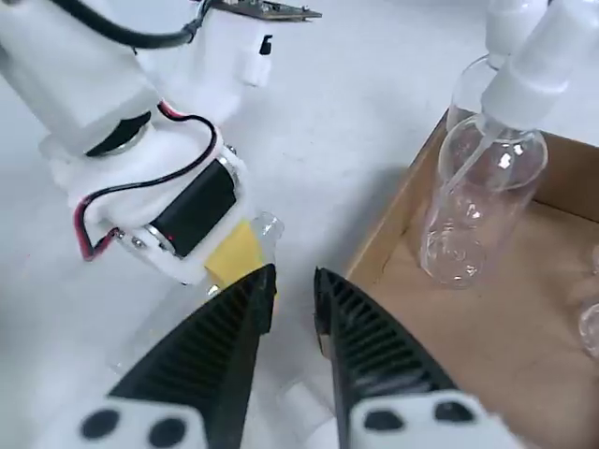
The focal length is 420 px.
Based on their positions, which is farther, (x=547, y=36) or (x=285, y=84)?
(x=285, y=84)

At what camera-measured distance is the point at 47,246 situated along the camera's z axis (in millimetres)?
279

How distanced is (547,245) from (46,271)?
0.312m

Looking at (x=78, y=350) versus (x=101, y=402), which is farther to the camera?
(x=78, y=350)

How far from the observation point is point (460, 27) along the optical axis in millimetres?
417

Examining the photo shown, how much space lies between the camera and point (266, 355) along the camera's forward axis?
226 millimetres

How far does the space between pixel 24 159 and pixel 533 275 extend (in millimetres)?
373

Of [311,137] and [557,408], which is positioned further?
[311,137]

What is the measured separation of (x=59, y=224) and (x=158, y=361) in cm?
24.3

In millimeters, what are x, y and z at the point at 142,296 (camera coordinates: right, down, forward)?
(-99, 43, 252)

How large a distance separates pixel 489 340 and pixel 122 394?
199 millimetres

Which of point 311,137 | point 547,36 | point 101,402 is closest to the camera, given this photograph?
point 101,402

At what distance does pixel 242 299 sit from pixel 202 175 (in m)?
0.051

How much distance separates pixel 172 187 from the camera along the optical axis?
0.142 m

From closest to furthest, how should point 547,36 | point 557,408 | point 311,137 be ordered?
point 547,36
point 557,408
point 311,137

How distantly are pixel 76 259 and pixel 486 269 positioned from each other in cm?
25.2

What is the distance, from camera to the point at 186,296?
25.1 centimetres

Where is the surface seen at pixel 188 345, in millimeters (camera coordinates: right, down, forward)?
(-27, 28, 97)

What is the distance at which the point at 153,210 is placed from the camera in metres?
0.138

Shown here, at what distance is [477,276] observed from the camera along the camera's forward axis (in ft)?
0.802

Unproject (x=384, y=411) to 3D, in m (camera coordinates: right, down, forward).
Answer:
(0.014, 0.034, 0.077)

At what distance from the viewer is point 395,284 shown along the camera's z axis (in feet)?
0.819

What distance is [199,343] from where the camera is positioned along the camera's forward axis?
98 mm
